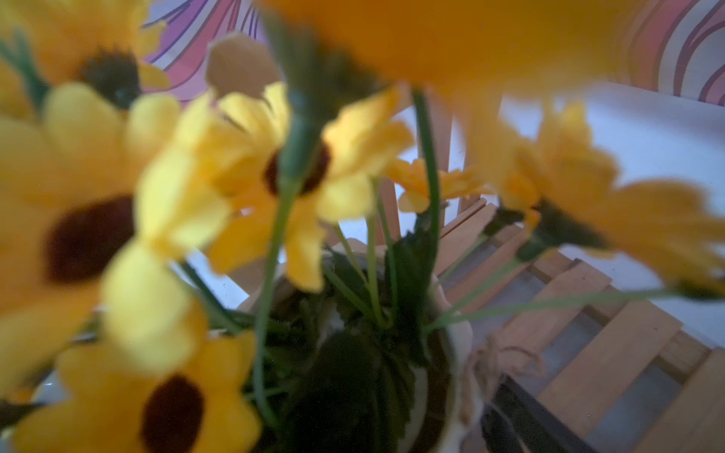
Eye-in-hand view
the spot at x=639, y=364 z-depth - 12.9 cm
the spot at x=189, y=60 or the spot at x=605, y=354 in front - The spot at x=605, y=354
farthest of the spot at x=386, y=408 and the spot at x=639, y=53 - The spot at x=639, y=53
lens-to-spot at x=397, y=412 distance - 7.0 cm
the spot at x=644, y=66 depth value - 28.1 cm
line length the spot at x=386, y=408 to the spot at x=644, y=66 - 43.7 cm
the spot at x=639, y=53 / the spot at x=397, y=412 distance - 43.7 cm
